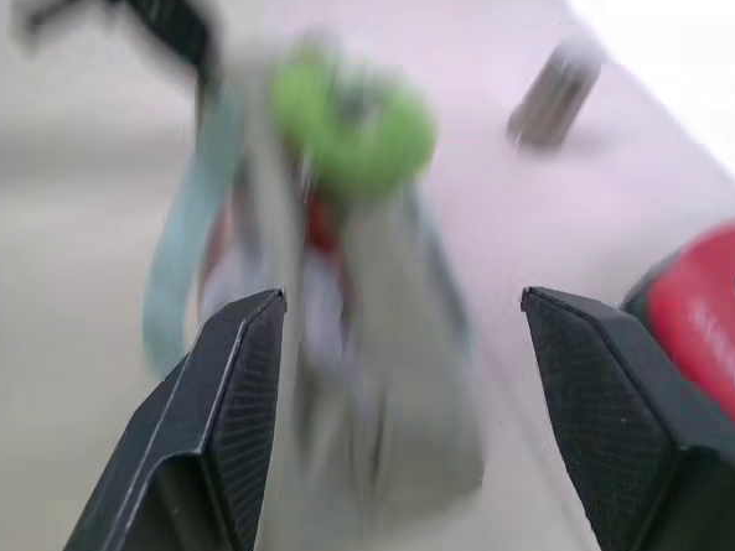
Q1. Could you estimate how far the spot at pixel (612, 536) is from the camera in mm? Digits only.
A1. 69

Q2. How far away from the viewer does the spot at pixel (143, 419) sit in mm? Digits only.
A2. 61

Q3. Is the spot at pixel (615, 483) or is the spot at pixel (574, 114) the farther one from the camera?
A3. spot at pixel (574, 114)

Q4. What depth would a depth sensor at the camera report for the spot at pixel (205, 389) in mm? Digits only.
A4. 64

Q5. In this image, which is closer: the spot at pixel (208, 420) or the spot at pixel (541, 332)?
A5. spot at pixel (208, 420)

